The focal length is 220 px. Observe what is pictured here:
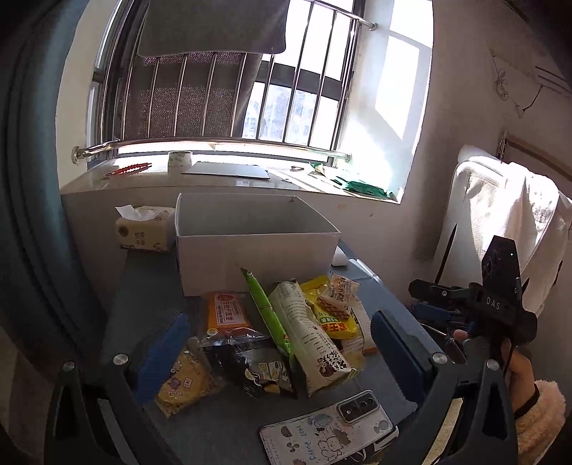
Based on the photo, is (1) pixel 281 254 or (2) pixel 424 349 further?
(1) pixel 281 254

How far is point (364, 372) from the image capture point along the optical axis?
27.9 centimetres

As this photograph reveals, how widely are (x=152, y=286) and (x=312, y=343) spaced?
300 mm

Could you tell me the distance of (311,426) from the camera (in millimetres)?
192

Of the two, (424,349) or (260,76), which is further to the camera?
(260,76)

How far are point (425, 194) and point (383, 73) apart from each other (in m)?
0.612

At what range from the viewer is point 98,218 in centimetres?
45.4

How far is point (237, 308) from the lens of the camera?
305 mm

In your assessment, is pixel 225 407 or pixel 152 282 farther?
pixel 152 282

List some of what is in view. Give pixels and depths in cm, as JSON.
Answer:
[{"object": "blue table", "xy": [149, 286], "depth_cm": 35.2}, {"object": "tissue pack", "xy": [143, 229], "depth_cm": 40.2}, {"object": "white box", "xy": [256, 250], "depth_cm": 35.1}]

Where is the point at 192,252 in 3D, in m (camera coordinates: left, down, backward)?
(0.136, 0.007, -0.313)

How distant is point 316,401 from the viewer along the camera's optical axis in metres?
0.232

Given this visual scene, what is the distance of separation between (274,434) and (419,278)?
1.245 m

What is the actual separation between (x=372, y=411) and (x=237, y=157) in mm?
1040

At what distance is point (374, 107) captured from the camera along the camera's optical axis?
2.695ft

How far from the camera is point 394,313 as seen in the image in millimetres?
402

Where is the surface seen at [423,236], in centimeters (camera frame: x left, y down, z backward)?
(-69.9, -5.4, -92.5)

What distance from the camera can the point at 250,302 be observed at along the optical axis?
374 mm
